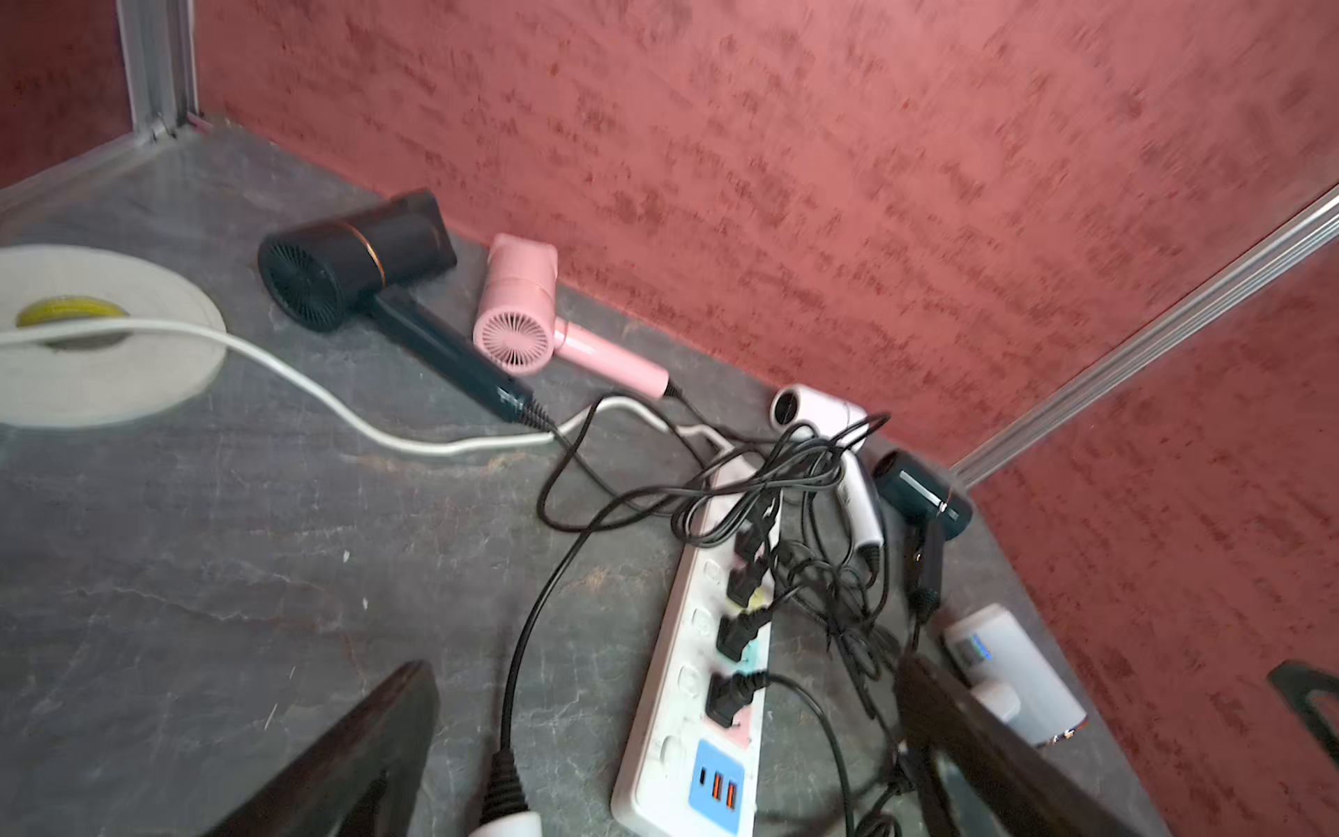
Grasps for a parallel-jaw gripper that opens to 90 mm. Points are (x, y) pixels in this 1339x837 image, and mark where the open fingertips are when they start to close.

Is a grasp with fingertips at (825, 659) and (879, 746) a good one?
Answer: No

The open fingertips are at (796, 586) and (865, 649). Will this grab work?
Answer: Yes

